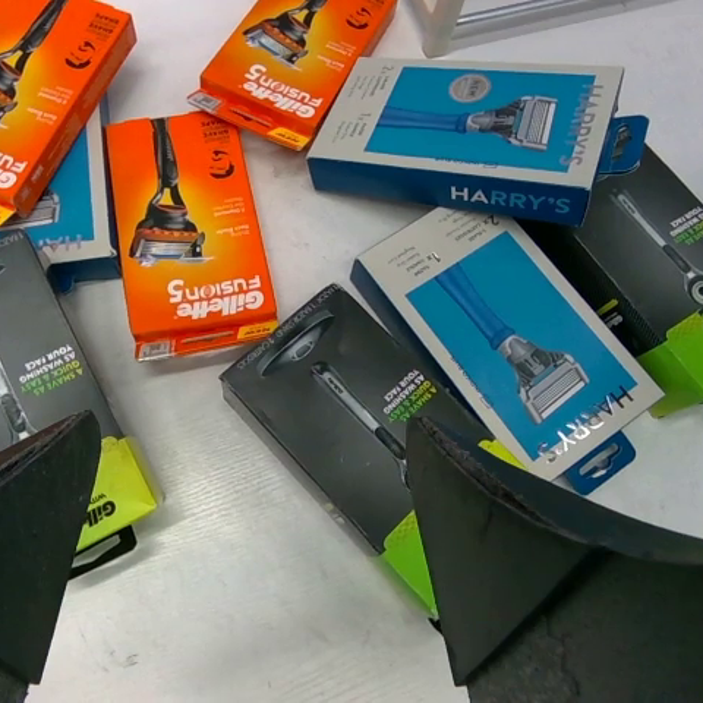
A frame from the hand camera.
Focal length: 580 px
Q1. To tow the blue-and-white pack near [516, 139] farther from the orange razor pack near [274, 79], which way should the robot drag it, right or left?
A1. Right

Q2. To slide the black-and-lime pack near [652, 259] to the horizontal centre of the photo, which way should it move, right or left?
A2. Left

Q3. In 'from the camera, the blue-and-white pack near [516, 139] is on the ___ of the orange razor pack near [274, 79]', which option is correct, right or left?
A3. Right

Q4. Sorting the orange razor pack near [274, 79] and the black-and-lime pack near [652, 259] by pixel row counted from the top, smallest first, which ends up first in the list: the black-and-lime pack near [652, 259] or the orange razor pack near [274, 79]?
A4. The orange razor pack

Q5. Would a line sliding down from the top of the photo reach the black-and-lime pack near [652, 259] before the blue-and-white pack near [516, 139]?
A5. No

